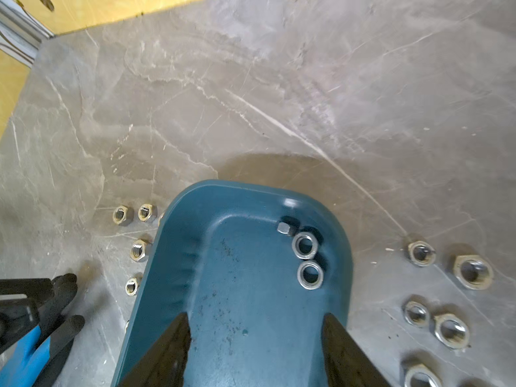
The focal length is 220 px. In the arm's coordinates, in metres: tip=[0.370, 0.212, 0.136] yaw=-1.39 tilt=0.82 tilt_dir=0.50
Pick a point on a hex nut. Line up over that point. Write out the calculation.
Hex nut: at (454, 334)
Where the gripper would land: (295, 297)
Error right in the picture ~ 0.117 m
Error up in the picture ~ -0.020 m
Picture right, in the arm's axes = (cos(yaw), sin(yaw)) = (cos(-1.39), sin(-1.39)) = (0.180, -0.984)
Picture up, in the arm's axes = (-sin(yaw), cos(yaw)) = (0.984, 0.180)
Move = error right * picture right + error up * picture up = 0.117 * (0.180, -0.984) + (-0.020) * (0.984, 0.180) = (0.001, -0.119) m
Goal = tip + move = (0.370, 0.212) + (0.001, -0.119) = (0.371, 0.093) m
Distance to move = sqrt(0.001**2 + (-0.119)**2) = 0.119 m
Lined up to begin with (within 0.02 m)? 0.119 >= 0.02, so no
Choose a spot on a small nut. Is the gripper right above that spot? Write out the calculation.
Small nut: at (421, 251)
Where the gripper would land: (295, 297)
Error right in the picture ~ 0.106 m
Error up in the picture ~ 0.037 m
Picture right, in the arm's axes = (cos(yaw), sin(yaw)) = (cos(-1.39), sin(-1.39)) = (0.180, -0.984)
Picture up, in the arm's axes = (-sin(yaw), cos(yaw)) = (0.984, 0.180)
Move = error right * picture right + error up * picture up = 0.106 * (0.180, -0.984) + 0.037 * (0.984, 0.180) = (0.055, -0.098) m
Goal = tip + move = (0.370, 0.212) + (0.055, -0.098) = (0.425, 0.114) m
Distance to move = sqrt(0.055**2 + (-0.098)**2) = 0.112 m
Lined up (within 0.02 m)? 0.112 >= 0.02, so no
